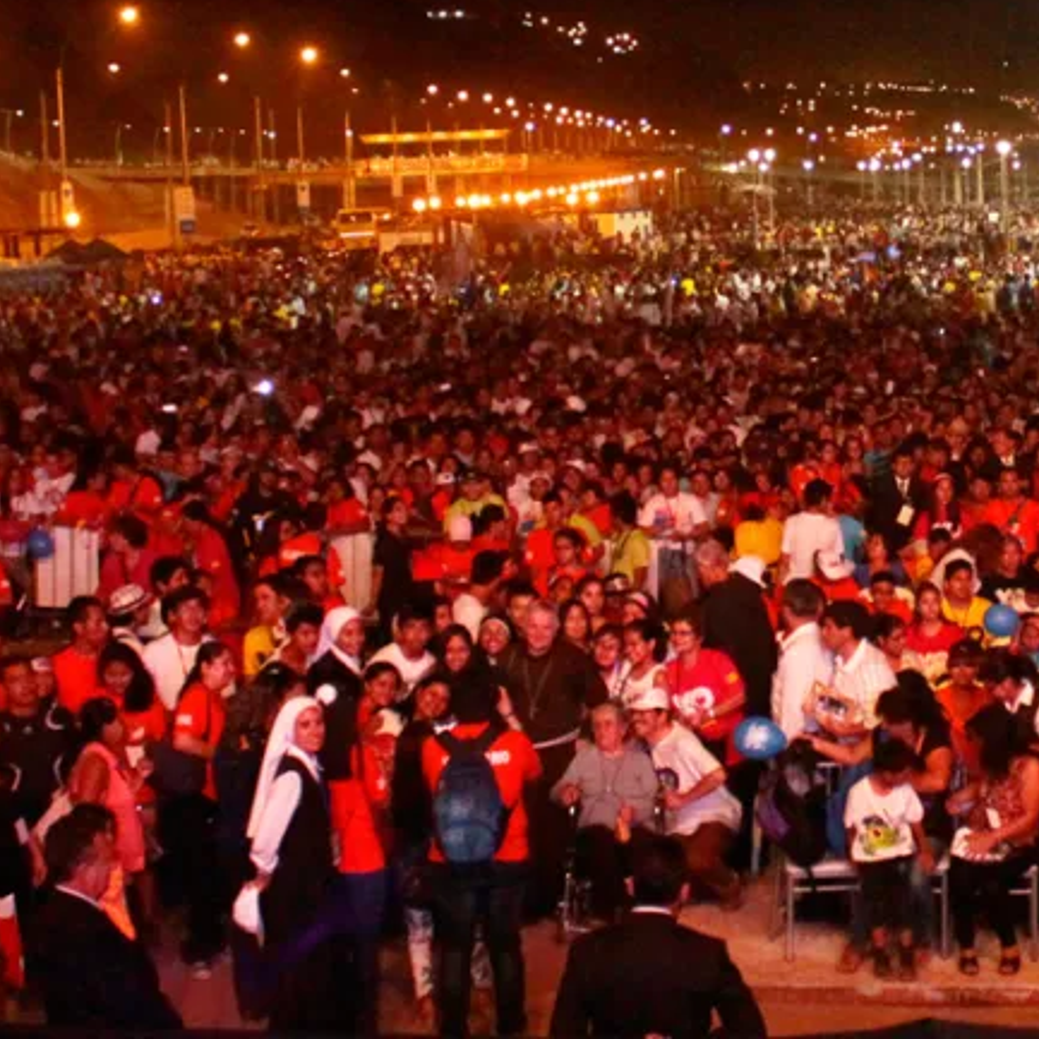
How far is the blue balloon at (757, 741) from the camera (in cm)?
914.8
